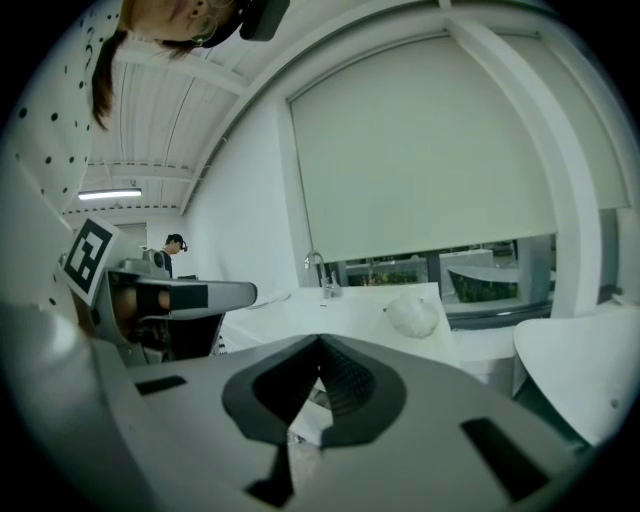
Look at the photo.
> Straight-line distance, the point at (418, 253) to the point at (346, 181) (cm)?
61.2 cm.
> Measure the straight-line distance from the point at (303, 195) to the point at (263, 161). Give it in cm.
44.5 cm.
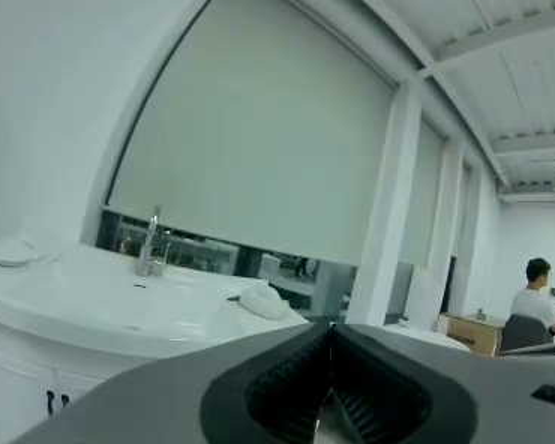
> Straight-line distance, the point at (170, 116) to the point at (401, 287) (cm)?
240.9 cm.
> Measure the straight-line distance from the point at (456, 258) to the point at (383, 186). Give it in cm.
186.4 cm.
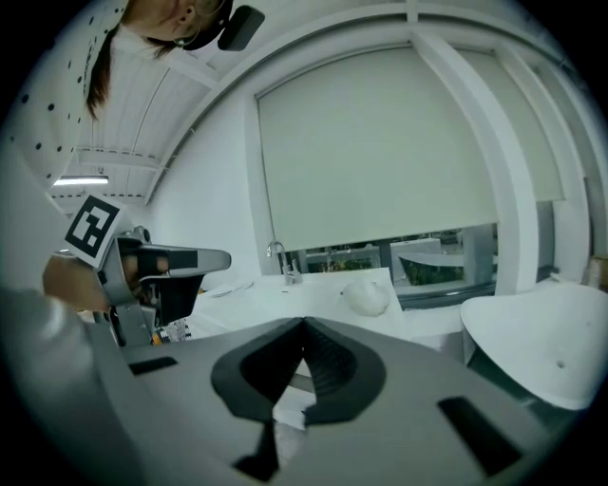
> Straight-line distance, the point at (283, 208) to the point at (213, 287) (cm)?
103.5 cm.
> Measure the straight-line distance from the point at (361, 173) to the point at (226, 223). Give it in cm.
102.6 cm.
